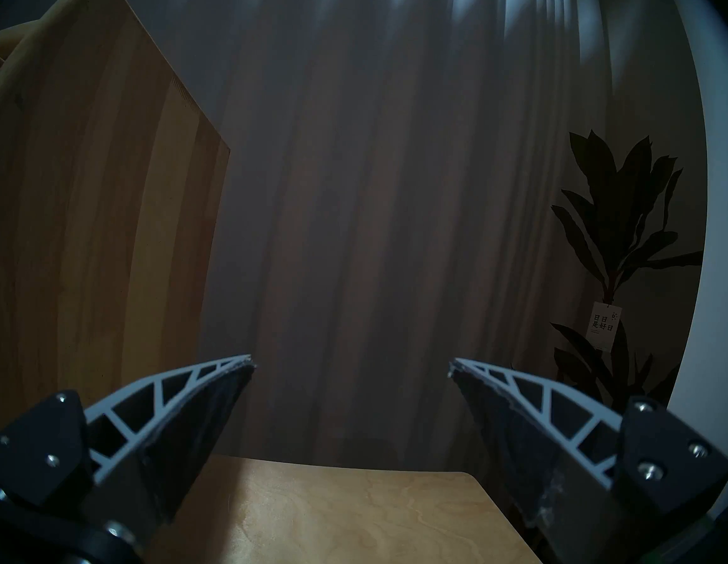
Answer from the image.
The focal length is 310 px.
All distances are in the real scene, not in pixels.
**Question:** Give me the direct distance from the spot at (155, 145) to the spot at (550, 117). Reply in plain English.
**Answer:** The 3D distance between the spot at (155, 145) and the spot at (550, 117) comes to 127.5 centimetres.

**Question:** Work out how far the spot at (155, 145) is from the camera's viewpoint. Reply in plain English.
**Answer:** Relative to the camera, the spot at (155, 145) sits at a depth of 18.1 centimetres.

**Question:** What is the depth value of the spot at (458, 554)? Reply in plain English.
**Answer:** The depth at the spot at (458, 554) is 29.1 centimetres.

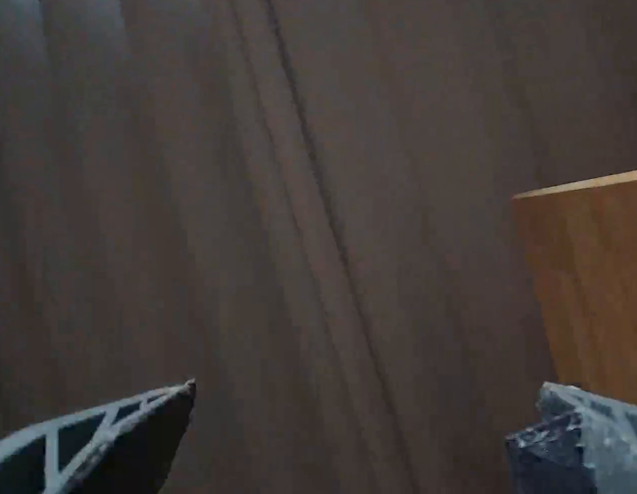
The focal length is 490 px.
**Question:** Give me the direct distance from the spot at (193, 16) to the spot at (368, 331). Reply in plain English.
**Answer:** The 3D distance between the spot at (193, 16) and the spot at (368, 331) comes to 78.9 centimetres.

**Question:** Work out how far the spot at (368, 331) is from the camera's viewpoint. Reply in plain English.
**Answer:** Relative to the camera, the spot at (368, 331) sits at a depth of 102.4 centimetres.

**Question:** What is the depth value of the spot at (193, 16)? Reply in plain English.
**Answer:** The depth at the spot at (193, 16) is 108.0 centimetres.

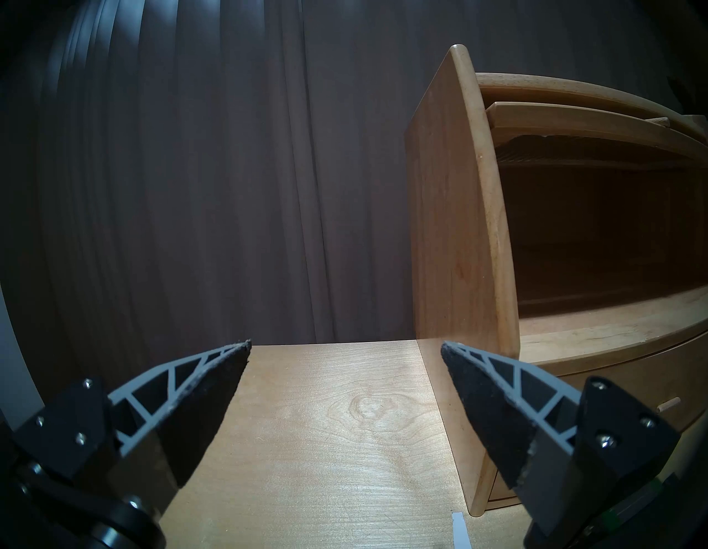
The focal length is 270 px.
**Question:** Give me the direct distance from the spot at (267, 29) to the spot at (192, 55). Reply in plain English.
**Answer:** The 3D distance between the spot at (267, 29) and the spot at (192, 55) comes to 34.1 centimetres.

**Question:** Work out how far the spot at (186, 170) is from the camera's viewpoint. Reply in plain English.
**Answer:** Relative to the camera, the spot at (186, 170) sits at a depth of 101.4 centimetres.

**Question:** What is the depth value of the spot at (192, 55)? Reply in plain English.
**Answer:** The depth at the spot at (192, 55) is 91.8 centimetres.

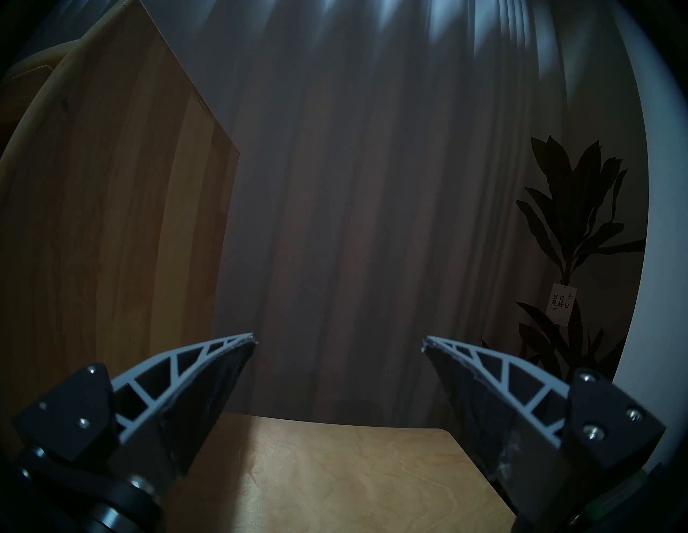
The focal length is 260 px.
**Question:** Give me the direct distance from the spot at (534, 46) to the spot at (434, 136). Reply in plain English.
**Answer:** The 3D distance between the spot at (534, 46) and the spot at (434, 136) comes to 84.4 centimetres.

**Question:** Work out how far the spot at (508, 278) is from the camera's viewpoint. Reply in plain English.
**Answer:** Relative to the camera, the spot at (508, 278) sits at a depth of 103.8 centimetres.

**Question:** What is the depth value of the spot at (182, 176)? Reply in plain English.
**Answer:** The depth at the spot at (182, 176) is 21.1 centimetres.

